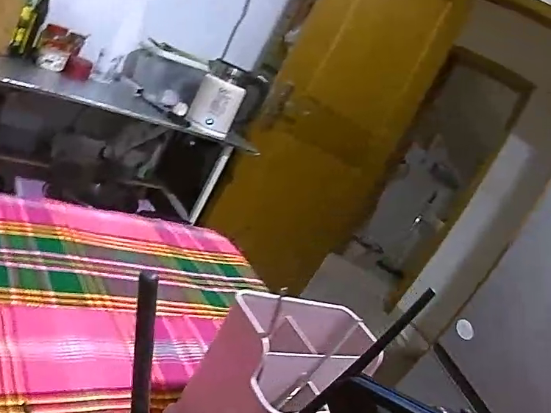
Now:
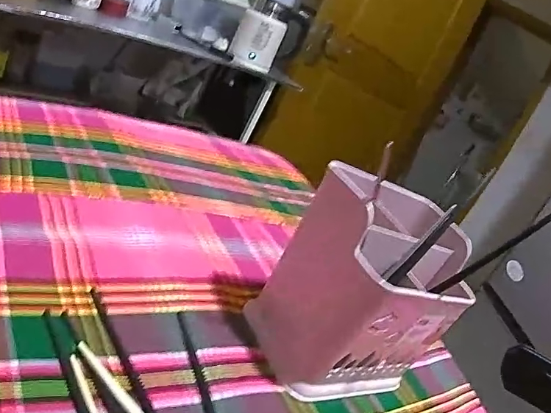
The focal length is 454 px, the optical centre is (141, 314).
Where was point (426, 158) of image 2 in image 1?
[387, 208]
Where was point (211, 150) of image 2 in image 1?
[154, 239]
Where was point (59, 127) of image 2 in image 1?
[7, 224]
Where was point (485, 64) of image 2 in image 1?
[448, 113]
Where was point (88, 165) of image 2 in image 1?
[30, 269]
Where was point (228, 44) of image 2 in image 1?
[187, 109]
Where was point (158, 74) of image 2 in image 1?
[118, 137]
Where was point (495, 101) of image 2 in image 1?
[456, 152]
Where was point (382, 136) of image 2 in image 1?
[337, 195]
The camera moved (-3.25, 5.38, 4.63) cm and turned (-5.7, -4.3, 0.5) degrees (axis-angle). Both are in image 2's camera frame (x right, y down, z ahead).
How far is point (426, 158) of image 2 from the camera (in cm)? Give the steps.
In image 1: (387, 208)
Lens distortion: too large to triangulate
Estimated depth ≈ 305.2 cm
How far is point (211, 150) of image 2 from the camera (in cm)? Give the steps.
In image 1: (154, 239)
Lens distortion: too large to triangulate
Estimated depth ≈ 60.5 cm
